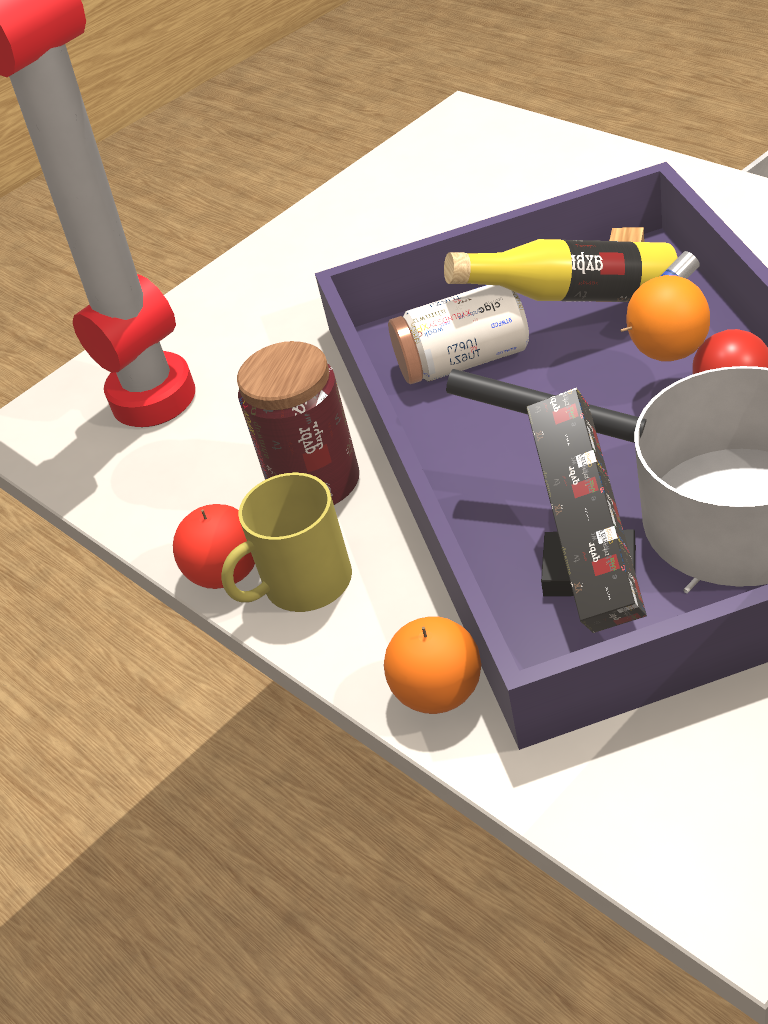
### Along the viewing direction, how far away is the bottle seen at (565, 269)?
Approximately 1.29 m.

### Along the viewing direction, how far away is the spot at pixel (481, 166)?
Approximately 1.64 m.

### Along the viewing direction, how far away is the box seen at (585, 512)?
Approximately 1.06 m.

### Along the viewing direction, how far away is the jar seen at (458, 333)?
Approximately 1.31 m.

### Along the viewing direction, how far away is the mug seen at (297, 558)?
Approximately 1.12 m.

### Along the viewing direction, how far away is the spot at pixel (426, 735)?
Approximately 1.05 m.

